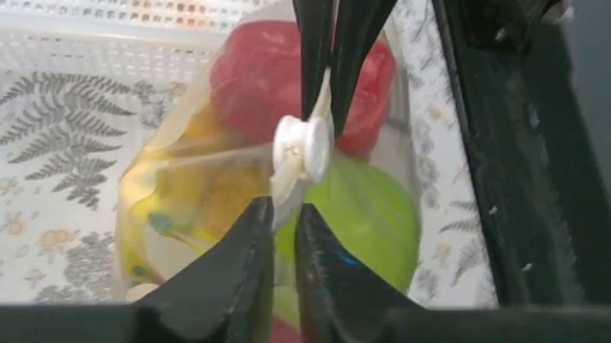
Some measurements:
The approach-axis offset between the TCP and the green apple seen at column 364, row 205 is 2.0 inches.
Lining my fingers up with the red pepper seen at column 254, row 76 takes a sideways move of 0.6 inches to the left.
The green apple seen at column 364, row 205 lies to the gripper's right.
Along the camera's viewing axis, the red pepper seen at column 254, row 76 is 9.6 inches out.
